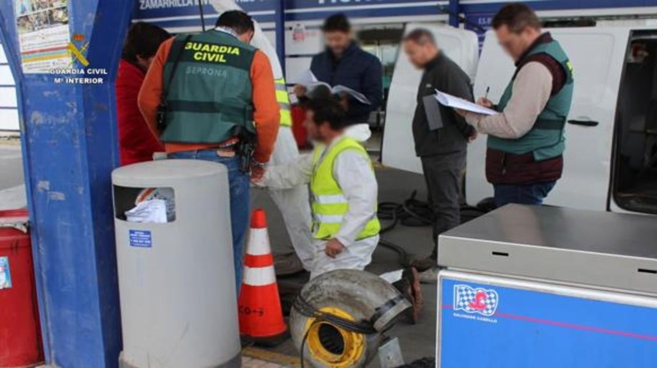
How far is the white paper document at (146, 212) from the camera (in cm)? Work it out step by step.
Endpoints: (124, 213), (167, 213)
Actual span: about 17.5 cm
Apparent span = 167 - 124 = 43 px
Focal length: about 660 px
Depth = focal length * actual span / apparent span = 660 * 17.5 / 43 = 268.6 cm
